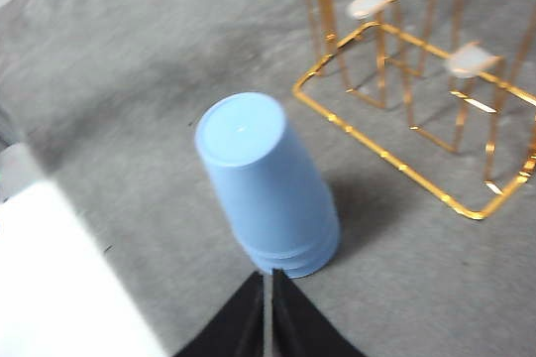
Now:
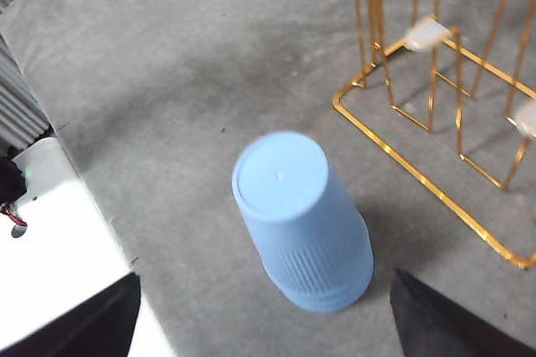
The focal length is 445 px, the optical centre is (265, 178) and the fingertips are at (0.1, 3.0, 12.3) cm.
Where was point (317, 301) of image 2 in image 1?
[287, 263]
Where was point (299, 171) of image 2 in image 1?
[258, 123]
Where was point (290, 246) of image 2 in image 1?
[254, 195]
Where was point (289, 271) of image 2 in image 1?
[256, 226]
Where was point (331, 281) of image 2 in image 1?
[297, 237]
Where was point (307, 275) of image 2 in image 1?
[273, 229]
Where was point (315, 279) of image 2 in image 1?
[282, 234]
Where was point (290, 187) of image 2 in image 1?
[250, 137]
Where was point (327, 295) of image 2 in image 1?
[296, 253]
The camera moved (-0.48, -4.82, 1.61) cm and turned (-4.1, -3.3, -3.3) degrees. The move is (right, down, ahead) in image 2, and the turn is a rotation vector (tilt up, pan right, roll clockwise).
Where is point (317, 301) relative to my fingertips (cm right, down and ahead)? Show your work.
Same point in image 1: (287, 263)
Lens distortion: small
Corrected for the turn = (287, 263) rotated by (4.1, 3.3, 3.3) degrees = (308, 233)
Parallax in y = 233 − 301 = -68 px
Pixels from centre = 233 − 178 = 55 px
Depth = (focal length × move down − pixels from centre × move ahead) ÷ parallax = (445 × (-4.82) − 55 × 1.61) ÷ (-68) = (-2144.9 − 88.55) ÷ (-68) = -2233.45 ÷ (-68) = 32.8 cm
Right of the camera = (x − centre x) × depth ÷ focal length = (317 − 265) × 32.8 ÷ 445 = 3.8 cm
Down from the camera = (y − centre y) × depth ÷ focal length = (301 − 178) × 32.8 ÷ 445 = 9.1 cm
From the fingertips = (right, down, depth) − fingertips = (3.8, 9.1, 32.8) − (0.1, 3.0, 12.3) = (3.7, 6.1, 20.5) cm
If I closed now, would that point be between the fingertips? no
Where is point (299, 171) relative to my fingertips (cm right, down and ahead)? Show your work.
Same point in image 1: (258, 123)
Lens distortion: small
Corrected for the turn = (258, 123) rotated by (4.1, 3.3, 3.3) degrees = (288, 91)
Parallax in y = 91 − 171 = -80 px
Pixels from centre = 91 − 178 = -87 px
Depth = (focal length × move down − pixels from centre × move ahead) ÷ parallax = (445 × (-4.82) − (-87) × 1.61) ÷ (-80) = (-2144.9 − (-140.07)) ÷ (-80) = -2004.83 ÷ (-80) = 25.1 cm
Right of the camera = (x − centre x) × depth ÷ focal length = (299 − 265) × 25.1 ÷ 445 = 1.9 cm
Down from the camera = (y − centre y) × depth ÷ focal length = (171 − 178) × 25.1 ÷ 445 = -0.4 cm
From the fingertips = (right, down, depth) − fingertips = (1.9, -0.4, 25.1) − (0.1, 3.0, 12.3) = (1.8, -3.4, 12.8) cm
If I closed now, would that point be between the fingertips? no
